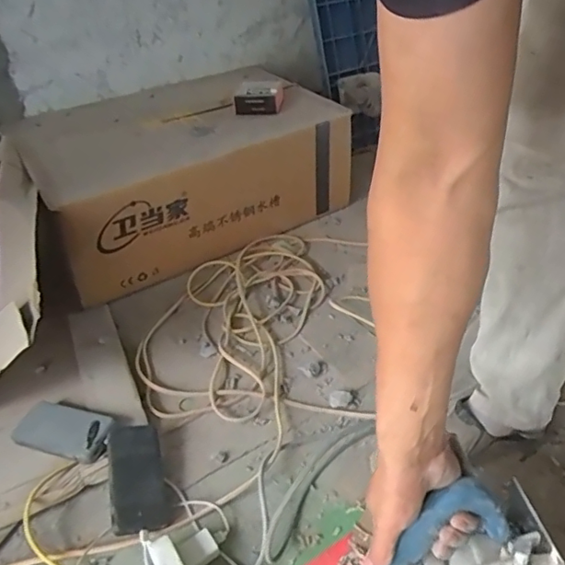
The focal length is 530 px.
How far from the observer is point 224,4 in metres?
1.554

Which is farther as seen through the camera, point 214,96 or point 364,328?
point 214,96

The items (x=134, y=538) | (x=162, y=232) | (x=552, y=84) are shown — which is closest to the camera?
(x=552, y=84)

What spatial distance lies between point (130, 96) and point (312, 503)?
1172mm

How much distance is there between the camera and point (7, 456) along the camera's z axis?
85.6 centimetres

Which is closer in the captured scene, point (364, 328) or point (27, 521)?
point (27, 521)

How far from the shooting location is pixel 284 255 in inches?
49.21

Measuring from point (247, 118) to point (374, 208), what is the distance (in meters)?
0.949

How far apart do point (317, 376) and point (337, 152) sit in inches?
24.13

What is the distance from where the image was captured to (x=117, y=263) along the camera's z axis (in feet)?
3.624

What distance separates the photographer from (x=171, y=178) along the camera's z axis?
1.097 m

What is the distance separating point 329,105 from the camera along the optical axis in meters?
1.262

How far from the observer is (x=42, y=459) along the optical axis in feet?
2.750

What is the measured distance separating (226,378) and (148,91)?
91.3cm

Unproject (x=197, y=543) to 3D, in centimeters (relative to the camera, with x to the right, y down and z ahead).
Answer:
(-11.0, 33.9, 71.8)

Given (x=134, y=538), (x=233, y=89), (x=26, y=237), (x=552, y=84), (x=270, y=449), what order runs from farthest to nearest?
(x=233, y=89), (x=26, y=237), (x=270, y=449), (x=134, y=538), (x=552, y=84)

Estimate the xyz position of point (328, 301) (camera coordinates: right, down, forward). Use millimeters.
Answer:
(97, 39, 1114)

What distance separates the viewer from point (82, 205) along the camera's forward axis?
986 mm

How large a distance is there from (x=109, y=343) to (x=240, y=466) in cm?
36.7

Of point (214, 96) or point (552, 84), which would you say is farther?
point (214, 96)

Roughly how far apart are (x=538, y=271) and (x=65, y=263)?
0.823 meters

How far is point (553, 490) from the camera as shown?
0.754 metres

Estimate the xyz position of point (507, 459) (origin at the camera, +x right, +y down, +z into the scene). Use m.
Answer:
(0.332, 0.261, 0.791)
